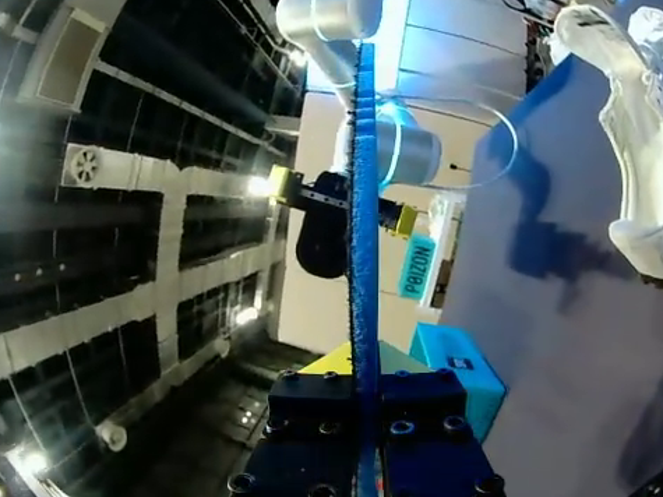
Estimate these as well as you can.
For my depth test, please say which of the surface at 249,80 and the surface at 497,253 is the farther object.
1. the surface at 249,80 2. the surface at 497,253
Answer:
1.
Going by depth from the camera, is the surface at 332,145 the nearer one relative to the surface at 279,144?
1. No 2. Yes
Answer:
2.
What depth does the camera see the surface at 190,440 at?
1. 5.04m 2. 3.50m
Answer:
1.
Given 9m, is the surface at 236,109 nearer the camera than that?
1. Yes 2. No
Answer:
1.
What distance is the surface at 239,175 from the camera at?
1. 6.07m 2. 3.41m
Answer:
1.
